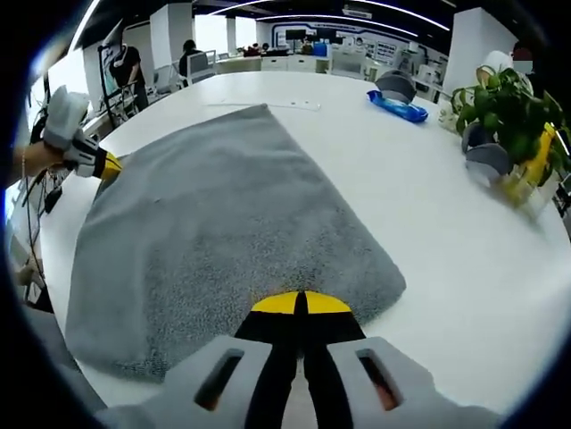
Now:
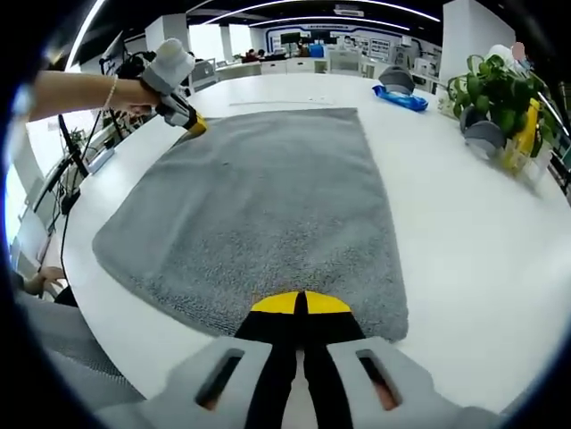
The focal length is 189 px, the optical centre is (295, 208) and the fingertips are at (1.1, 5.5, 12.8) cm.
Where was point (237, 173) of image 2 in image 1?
[174, 205]
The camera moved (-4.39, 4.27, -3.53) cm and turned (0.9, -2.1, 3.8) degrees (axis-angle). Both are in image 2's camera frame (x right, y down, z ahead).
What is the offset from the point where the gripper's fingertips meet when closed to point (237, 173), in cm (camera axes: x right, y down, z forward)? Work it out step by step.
In image 1: (174, 205)
Lens distortion: too large to triangulate
Estimated depth ≈ 21.1 cm
Right of the camera ≈ -6.7 cm
Down from the camera ≈ -4.1 cm
Offset = (right, down, depth) − fingertips = (-6.7, -4.1, 21.1) − (1.1, 5.5, 12.8) = (-7.8, -9.6, 8.3) cm
Would the fingertips close on that exact spot? no
